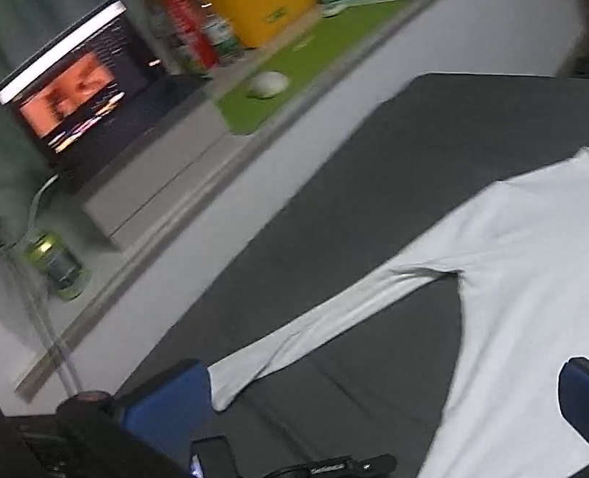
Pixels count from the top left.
Prompt: What's the camera's distance to the open laptop at pixel [75, 95]? I need it in inches. Number only.
Response: 35.6

Prompt: Depth reading at the dark grey bed at pixel [376, 183]? I need it in inches. Number only.
Response: 35.9

Prompt: Is the surface at [426, 350] nearer the camera than the surface at [96, 231] is? (Y/N)
Response: Y

Prompt: How far off is the surface at [246, 371] from whoever took this picture? I need it in inches. Number only.
Response: 28.8

Prompt: Using depth, how far is the open laptop at pixel [75, 95] from the surface at [56, 88]? I need it in inches. Number only.
Response: 1.5

